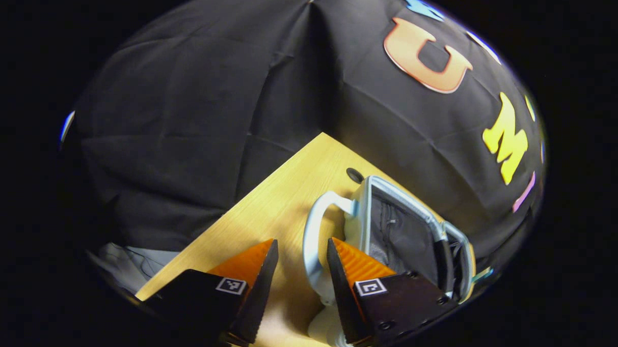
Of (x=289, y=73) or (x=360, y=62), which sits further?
(x=289, y=73)

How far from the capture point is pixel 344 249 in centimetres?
11.2

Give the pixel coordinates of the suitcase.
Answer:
(401, 233)

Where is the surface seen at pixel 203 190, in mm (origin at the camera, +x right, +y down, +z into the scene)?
(-457, 80, 595)

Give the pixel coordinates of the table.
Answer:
(269, 207)

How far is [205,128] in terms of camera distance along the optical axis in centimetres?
44.5

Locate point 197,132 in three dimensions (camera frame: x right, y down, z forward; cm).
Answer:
(-37.3, -15.8, 44.0)

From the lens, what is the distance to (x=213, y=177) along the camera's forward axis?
584mm

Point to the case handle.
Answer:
(314, 233)

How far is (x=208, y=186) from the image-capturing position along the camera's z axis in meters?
0.599

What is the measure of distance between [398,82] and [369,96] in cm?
10.5

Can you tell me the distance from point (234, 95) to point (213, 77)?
10.1cm

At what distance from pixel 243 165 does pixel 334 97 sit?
45.0 centimetres

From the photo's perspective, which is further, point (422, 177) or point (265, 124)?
point (265, 124)

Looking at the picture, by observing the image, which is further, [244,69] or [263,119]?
[263,119]

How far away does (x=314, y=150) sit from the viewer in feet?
1.137

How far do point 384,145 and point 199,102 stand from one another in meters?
0.583

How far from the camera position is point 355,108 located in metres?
0.420

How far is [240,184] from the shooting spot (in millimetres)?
670

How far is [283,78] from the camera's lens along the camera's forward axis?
436 mm
